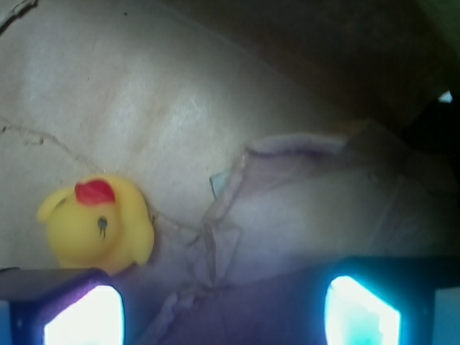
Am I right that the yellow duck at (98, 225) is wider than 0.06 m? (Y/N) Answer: N.
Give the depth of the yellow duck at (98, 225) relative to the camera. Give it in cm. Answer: 6.9 cm.
